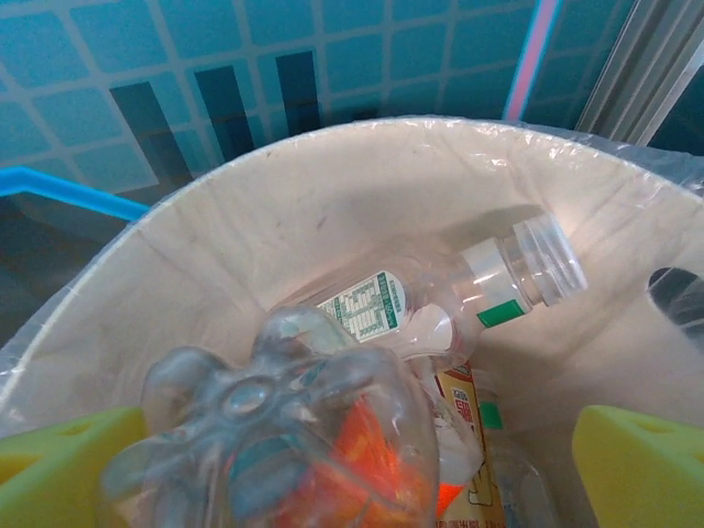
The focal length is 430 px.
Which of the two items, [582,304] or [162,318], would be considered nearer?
[162,318]

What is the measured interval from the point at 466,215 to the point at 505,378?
0.440ft

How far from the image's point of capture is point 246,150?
268 millimetres

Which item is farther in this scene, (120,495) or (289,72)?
(289,72)

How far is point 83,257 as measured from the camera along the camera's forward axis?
11.70 inches

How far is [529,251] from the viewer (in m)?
0.20

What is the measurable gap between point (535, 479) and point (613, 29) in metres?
0.29

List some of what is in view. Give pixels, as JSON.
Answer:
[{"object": "uncapped bottle", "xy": [440, 303]}]

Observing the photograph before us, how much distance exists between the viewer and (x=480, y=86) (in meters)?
0.28

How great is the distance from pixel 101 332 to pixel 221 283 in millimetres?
58

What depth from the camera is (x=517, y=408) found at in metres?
0.29

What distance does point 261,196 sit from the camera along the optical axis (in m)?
0.19

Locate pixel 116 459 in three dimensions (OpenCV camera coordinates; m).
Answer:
(-0.046, 0.037, 0.082)

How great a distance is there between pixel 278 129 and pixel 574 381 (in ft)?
0.75

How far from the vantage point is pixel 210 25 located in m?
0.20

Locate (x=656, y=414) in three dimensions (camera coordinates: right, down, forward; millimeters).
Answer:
(143, 69, 201)

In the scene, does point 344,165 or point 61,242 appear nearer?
point 344,165

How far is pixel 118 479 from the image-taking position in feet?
0.27
